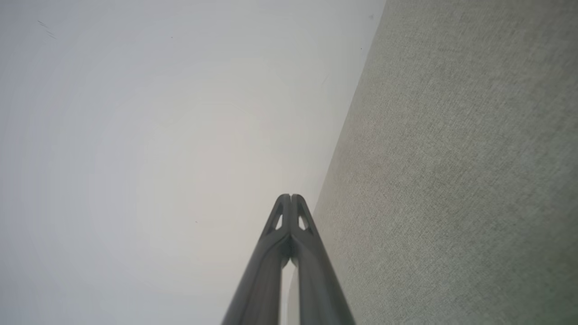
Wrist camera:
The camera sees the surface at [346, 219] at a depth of 29.4 centimeters.
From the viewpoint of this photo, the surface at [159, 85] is 47.3 centimeters away.
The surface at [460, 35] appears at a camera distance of 15.6 centimeters.
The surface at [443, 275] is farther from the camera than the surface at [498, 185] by 2.7 centimeters.
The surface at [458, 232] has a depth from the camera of 13.9 centimeters.
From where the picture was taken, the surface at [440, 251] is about 15.0 centimeters away.
